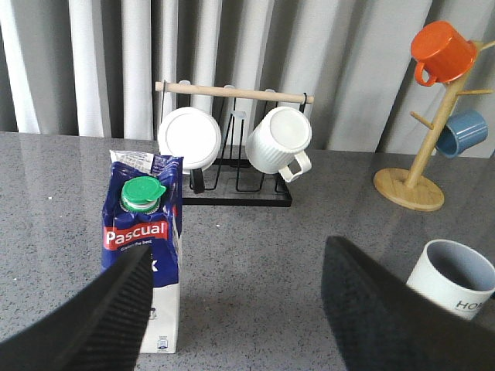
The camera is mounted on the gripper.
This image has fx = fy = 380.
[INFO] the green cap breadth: 1.3 inches.
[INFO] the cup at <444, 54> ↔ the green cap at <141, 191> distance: 19.8 inches.
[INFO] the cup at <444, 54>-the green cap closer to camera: The green cap.
